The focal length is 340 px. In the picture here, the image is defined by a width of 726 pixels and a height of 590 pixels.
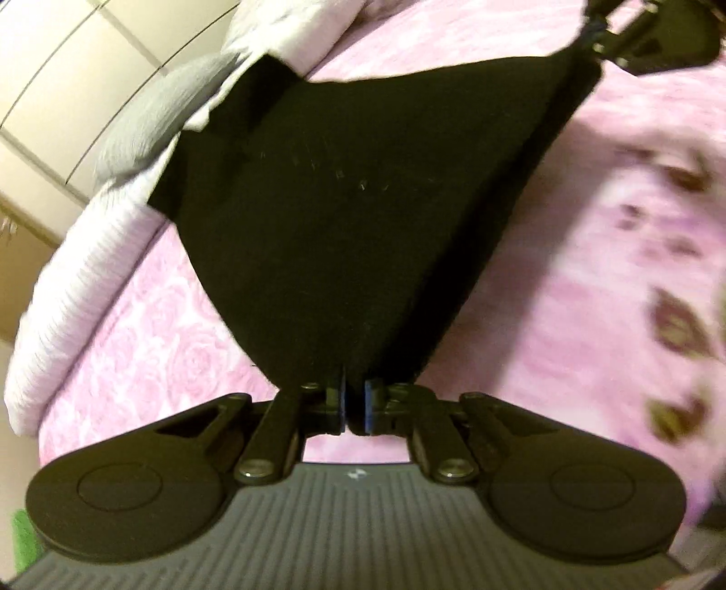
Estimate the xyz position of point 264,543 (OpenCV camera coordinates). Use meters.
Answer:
(-0.015, 0.041, 0.042)

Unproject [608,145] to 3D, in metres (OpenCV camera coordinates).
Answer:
(0.225, -0.130, 0.219)

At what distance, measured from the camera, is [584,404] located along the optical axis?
15.8cm

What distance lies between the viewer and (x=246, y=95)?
1.609 ft

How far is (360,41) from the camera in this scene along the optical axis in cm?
59.9

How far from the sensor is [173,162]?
0.504 meters

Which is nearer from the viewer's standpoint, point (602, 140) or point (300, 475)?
point (300, 475)

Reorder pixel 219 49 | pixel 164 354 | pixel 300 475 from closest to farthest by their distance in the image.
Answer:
pixel 300 475
pixel 164 354
pixel 219 49

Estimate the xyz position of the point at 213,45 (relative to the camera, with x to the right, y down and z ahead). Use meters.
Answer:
(-0.861, -1.471, 1.491)

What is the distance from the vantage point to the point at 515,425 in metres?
0.078

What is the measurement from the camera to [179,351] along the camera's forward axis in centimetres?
38.7

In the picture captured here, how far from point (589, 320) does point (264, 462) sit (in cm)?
20.2

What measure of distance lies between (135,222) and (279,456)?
2.209 feet

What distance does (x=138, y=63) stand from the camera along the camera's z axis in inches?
49.81

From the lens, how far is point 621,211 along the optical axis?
19.1 centimetres

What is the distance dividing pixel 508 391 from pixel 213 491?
0.592 feet

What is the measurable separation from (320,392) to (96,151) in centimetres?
207.2

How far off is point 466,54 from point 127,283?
2.426 feet

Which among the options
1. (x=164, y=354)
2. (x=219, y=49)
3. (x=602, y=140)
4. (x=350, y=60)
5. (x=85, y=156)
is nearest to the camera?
(x=602, y=140)

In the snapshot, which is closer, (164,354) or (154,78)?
(164,354)

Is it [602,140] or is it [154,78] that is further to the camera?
[154,78]

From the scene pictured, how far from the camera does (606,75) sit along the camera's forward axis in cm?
24.7

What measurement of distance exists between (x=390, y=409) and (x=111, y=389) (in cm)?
56.8
